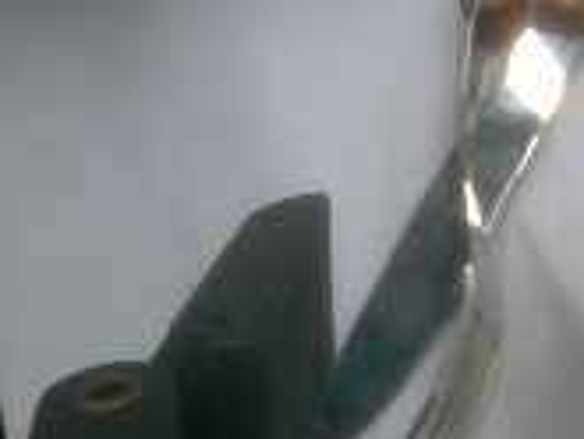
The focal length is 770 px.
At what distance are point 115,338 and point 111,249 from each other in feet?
0.06

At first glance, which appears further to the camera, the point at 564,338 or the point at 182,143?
the point at 182,143

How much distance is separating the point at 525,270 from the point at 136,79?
0.332ft

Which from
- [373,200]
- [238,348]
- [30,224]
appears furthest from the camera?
[30,224]

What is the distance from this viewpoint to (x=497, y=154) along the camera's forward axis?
5.85 inches

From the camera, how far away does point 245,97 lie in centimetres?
17.6

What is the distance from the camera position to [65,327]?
0.544ft

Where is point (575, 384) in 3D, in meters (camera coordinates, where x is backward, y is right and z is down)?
(-0.130, 0.050, 0.029)

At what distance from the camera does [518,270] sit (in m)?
0.14

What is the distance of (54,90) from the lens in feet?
0.63

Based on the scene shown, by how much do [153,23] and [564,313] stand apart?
11.9cm

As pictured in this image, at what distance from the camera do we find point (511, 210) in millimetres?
146

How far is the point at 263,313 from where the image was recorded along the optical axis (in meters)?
0.07

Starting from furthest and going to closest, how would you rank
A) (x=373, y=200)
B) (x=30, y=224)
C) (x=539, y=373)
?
(x=30, y=224), (x=373, y=200), (x=539, y=373)

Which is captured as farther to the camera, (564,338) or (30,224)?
(30,224)

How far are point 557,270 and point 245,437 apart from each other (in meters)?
0.09

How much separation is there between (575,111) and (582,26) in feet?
0.06

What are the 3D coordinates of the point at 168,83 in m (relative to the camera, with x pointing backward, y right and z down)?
(-0.184, -0.027, -0.031)

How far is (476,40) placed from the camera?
0.15 m

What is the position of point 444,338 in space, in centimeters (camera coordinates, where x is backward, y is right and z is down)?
(-14.0, 2.8, 2.2)

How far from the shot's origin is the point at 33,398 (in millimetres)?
162

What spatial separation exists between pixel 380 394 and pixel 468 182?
0.143ft

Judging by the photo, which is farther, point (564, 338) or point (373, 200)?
point (373, 200)
